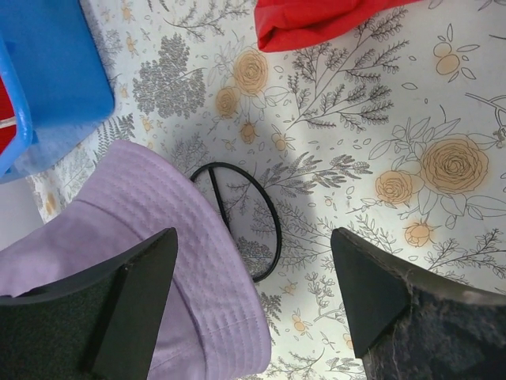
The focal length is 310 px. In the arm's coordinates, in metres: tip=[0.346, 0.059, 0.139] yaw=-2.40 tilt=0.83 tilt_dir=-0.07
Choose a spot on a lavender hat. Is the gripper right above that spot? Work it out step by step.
Lavender hat: pixel (213, 336)
Going straight down, the gripper lands at: (354, 175)
Gap right in the image ≈ -0.042 m
Gap up in the image ≈ -0.092 m
Image right, in the arm's axes = (cos(yaw), sin(yaw)) = (cos(-2.40), sin(-2.40)) = (-0.737, -0.675)
Image up, in the arm's axes = (-sin(yaw), cos(yaw)) = (0.675, -0.737)
Move = gap right × image right + gap up × image up = -0.042 × (-0.737, -0.675) + (-0.092) × (0.675, -0.737) = (-0.031, 0.096) m
Goal = tip + move = (0.346, 0.059) + (-0.031, 0.096) = (0.315, 0.155) m
Length of the move = √((-0.031)² + 0.096²) = 0.101 m
Lined up (within 0.02 m)? 0.101 ≥ 0.02, so no
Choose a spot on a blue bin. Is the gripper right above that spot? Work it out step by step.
Blue bin: pixel (51, 69)
Going straight down, the gripper lands at: (354, 175)
Gap right in the image ≈ -0.332 m
Gap up in the image ≈ 0.093 m
Image right, in the arm's axes = (cos(yaw), sin(yaw)) = (cos(-2.40), sin(-2.40)) = (-0.737, -0.675)
Image up, in the arm's axes = (-sin(yaw), cos(yaw)) = (0.675, -0.737)
Move = gap right × image right + gap up × image up = -0.332 × (-0.737, -0.675) + 0.093 × (0.675, -0.737) = (0.307, 0.156) m
Goal = tip + move = (0.346, 0.059) + (0.307, 0.156) = (0.653, 0.215) m
Length of the move = √(0.307² + 0.156²) = 0.344 m
Lined up (within 0.02 m)? 0.344 ≥ 0.02, so no
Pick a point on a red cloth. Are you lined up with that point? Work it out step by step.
Red cloth: pixel (288, 24)
Going straight down, the gripper lands at: (354, 175)
Gap right in the image ≈ -0.036 m
Gap up in the image ≈ 0.107 m
Image right, in the arm's axes = (cos(yaw), sin(yaw)) = (cos(-2.40), sin(-2.40)) = (-0.737, -0.675)
Image up, in the arm's axes = (-sin(yaw), cos(yaw)) = (0.675, -0.737)
Move = gap right × image right + gap up × image up = -0.036 × (-0.737, -0.675) + 0.107 × (0.675, -0.737) = (0.099, -0.055) m
Goal = tip + move = (0.346, 0.059) + (0.099, -0.055) = (0.445, 0.004) m
Length of the move = √(0.099² + (-0.055)²) = 0.113 m
Lined up (within 0.02 m)? 0.113 ≥ 0.02, so no
